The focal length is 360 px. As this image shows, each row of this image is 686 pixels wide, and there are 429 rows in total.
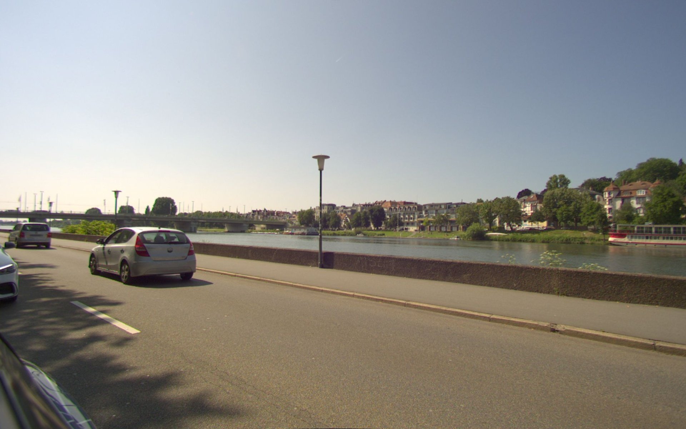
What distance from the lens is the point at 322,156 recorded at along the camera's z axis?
41.4 ft

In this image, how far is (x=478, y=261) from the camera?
31.2 ft

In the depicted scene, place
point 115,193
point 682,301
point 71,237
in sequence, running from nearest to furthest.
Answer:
point 682,301 < point 115,193 < point 71,237

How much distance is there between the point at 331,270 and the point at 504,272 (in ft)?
18.7

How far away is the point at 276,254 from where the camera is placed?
14410 millimetres

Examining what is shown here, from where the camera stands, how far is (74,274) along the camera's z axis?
1107 centimetres

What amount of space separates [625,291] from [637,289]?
0.19 meters

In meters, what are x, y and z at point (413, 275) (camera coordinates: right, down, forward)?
(2.21, 1.75, 10.34)

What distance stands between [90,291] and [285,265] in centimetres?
678

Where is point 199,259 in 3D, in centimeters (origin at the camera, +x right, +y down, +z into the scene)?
(-342, 111, 881)

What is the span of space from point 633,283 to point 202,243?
382 inches

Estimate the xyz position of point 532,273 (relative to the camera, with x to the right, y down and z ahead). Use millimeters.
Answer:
(4568, 1376, 8369)

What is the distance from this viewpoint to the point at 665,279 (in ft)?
22.5

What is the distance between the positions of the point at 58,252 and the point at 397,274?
21097 mm

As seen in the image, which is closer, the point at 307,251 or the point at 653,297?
the point at 653,297

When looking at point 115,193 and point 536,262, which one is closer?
point 536,262

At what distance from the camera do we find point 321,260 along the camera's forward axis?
41.6ft

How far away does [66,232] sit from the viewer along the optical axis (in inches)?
1485

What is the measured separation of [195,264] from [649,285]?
9.75m

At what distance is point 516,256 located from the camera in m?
9.77

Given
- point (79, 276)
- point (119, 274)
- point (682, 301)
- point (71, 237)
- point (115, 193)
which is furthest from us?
point (71, 237)

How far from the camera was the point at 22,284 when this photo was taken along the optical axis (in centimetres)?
900
